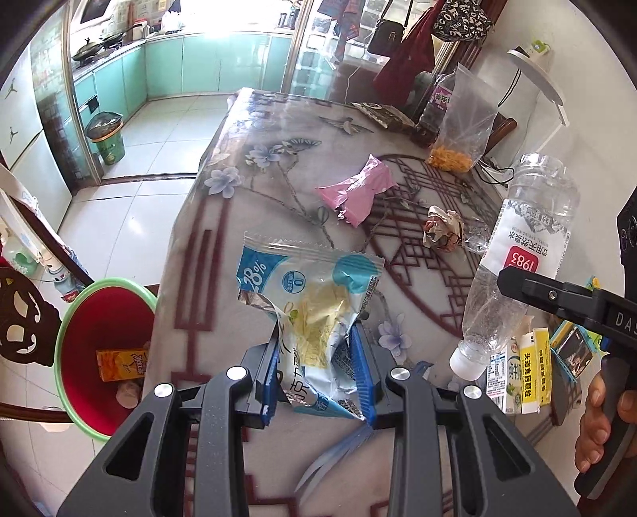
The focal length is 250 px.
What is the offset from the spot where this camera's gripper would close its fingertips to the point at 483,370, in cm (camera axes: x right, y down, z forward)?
(12.7, 4.5, 1.6)

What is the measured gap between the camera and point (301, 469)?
0.559 feet

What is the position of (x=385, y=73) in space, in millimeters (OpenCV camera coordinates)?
(284, -825, 767)

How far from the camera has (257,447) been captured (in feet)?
0.569

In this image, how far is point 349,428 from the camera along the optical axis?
7.94 inches

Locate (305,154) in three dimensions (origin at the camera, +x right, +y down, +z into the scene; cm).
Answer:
(-2.3, -19.5, 38.9)

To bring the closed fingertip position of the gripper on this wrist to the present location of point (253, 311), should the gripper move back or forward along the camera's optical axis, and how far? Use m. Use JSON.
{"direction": "forward", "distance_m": 0.108}

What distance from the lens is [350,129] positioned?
482mm

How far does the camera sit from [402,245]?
0.337 metres

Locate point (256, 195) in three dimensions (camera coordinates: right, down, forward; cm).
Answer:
(-8.6, -9.9, 31.6)

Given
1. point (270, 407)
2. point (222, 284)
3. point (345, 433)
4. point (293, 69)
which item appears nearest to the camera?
point (270, 407)

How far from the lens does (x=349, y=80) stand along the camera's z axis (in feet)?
2.806

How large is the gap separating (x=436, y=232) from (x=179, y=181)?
1.424m

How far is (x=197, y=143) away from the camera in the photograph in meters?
1.425

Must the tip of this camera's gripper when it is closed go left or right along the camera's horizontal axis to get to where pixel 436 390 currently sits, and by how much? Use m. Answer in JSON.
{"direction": "right", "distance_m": 0.041}

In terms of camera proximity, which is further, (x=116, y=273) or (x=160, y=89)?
(x=160, y=89)

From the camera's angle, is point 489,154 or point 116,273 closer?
point 489,154

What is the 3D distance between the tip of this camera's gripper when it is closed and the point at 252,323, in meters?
0.123

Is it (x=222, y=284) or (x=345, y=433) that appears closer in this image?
(x=345, y=433)

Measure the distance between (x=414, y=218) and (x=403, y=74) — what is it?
870 millimetres

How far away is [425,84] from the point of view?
0.855 m

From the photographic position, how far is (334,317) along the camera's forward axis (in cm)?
10.7

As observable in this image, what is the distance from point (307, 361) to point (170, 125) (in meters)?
2.217

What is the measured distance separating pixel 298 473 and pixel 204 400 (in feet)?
0.609

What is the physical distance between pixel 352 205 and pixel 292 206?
81mm

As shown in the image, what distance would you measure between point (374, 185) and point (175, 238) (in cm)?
29.1

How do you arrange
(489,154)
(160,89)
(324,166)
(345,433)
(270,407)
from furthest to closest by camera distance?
(160,89) > (489,154) > (324,166) > (345,433) > (270,407)
